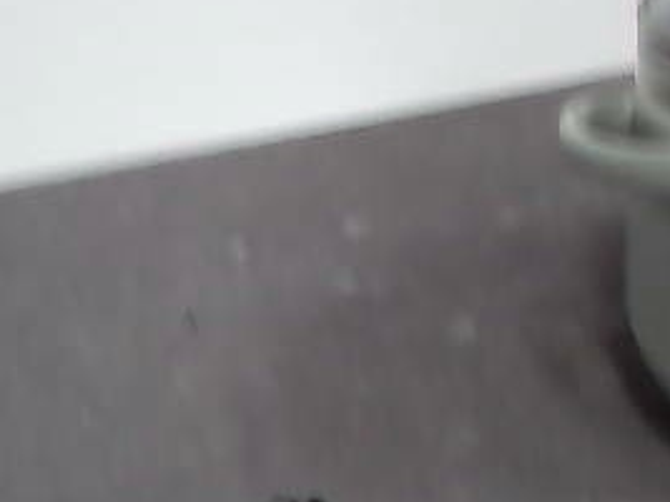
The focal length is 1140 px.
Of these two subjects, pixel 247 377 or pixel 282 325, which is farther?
pixel 282 325

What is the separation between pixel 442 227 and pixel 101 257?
7.47 inches

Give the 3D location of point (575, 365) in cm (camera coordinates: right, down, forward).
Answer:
(9.5, 4.5, 45.2)

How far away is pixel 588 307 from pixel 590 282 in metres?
0.02

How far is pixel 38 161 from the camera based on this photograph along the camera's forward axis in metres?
0.78

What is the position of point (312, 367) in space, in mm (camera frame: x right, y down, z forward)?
(-10, 49, 479)

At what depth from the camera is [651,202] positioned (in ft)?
1.20

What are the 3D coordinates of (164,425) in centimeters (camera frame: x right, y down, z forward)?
(-6.8, 7.0, 44.9)

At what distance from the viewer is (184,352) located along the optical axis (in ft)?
1.66

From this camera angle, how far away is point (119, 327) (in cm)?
54.2

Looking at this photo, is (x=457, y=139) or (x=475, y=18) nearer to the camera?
(x=457, y=139)

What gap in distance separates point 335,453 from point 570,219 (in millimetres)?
228

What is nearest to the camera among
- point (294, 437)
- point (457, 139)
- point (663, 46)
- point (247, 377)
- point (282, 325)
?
point (663, 46)

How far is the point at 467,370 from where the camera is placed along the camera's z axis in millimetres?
459

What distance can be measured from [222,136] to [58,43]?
0.13 metres

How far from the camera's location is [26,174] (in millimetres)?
781

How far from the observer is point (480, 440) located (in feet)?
1.35

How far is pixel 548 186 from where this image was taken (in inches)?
24.91

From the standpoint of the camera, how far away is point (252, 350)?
0.50m

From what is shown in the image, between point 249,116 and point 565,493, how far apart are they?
1.569ft

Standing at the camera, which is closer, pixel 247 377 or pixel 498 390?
pixel 498 390

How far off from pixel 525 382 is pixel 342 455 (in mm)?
81

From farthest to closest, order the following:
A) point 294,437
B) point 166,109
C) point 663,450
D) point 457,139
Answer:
point 166,109
point 457,139
point 294,437
point 663,450
